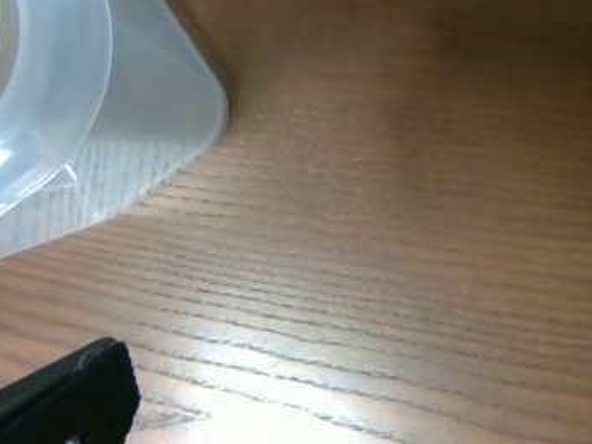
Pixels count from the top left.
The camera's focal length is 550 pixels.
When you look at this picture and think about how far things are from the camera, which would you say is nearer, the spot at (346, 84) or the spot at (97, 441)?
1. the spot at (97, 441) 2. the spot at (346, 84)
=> 1
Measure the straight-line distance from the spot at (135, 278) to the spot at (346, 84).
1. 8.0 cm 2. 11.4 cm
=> 2
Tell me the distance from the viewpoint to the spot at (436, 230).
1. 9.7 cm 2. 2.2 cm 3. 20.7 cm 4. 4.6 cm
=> 3
